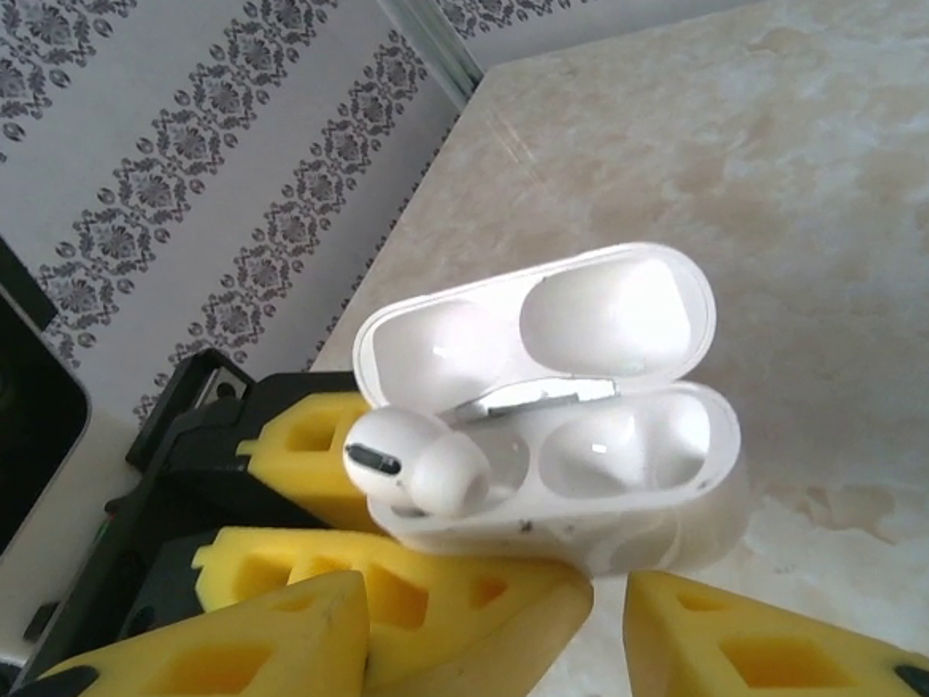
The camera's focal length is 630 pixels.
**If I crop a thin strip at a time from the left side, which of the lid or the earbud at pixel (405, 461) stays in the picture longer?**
the lid

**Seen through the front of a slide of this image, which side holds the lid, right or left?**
right

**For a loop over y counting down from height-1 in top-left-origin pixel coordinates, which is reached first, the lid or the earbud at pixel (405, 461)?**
the earbud

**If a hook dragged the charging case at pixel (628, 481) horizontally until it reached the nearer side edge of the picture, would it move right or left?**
right

